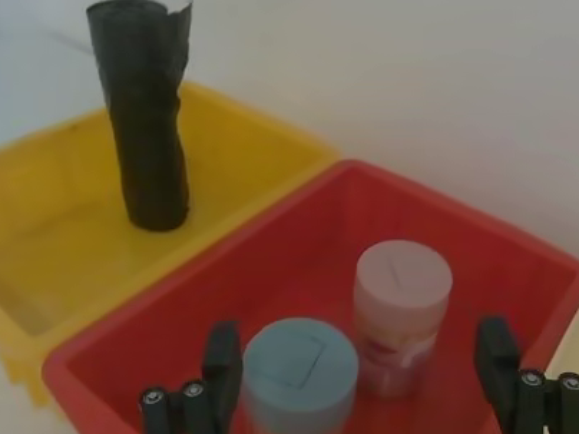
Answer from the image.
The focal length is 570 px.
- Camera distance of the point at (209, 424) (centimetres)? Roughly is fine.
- 14 cm
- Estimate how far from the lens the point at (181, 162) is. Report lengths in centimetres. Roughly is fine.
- 41 cm
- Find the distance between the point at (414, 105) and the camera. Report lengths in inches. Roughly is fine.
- 17 in
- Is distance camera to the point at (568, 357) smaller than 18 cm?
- No
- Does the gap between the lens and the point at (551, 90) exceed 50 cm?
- No
